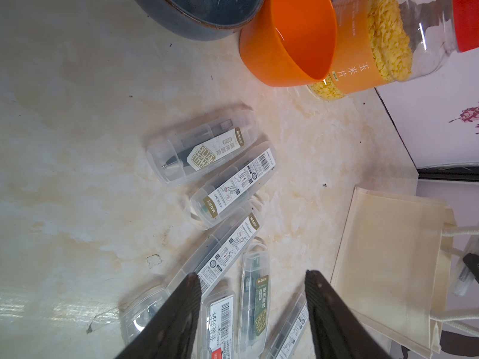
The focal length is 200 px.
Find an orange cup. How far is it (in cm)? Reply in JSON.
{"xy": [299, 35], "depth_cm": 28.1}
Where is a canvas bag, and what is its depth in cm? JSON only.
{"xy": [391, 275], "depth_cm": 34.3}
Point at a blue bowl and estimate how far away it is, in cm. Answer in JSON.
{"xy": [187, 23], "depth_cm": 15.6}
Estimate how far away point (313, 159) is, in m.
0.358
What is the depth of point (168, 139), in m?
0.197
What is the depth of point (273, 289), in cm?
30.9
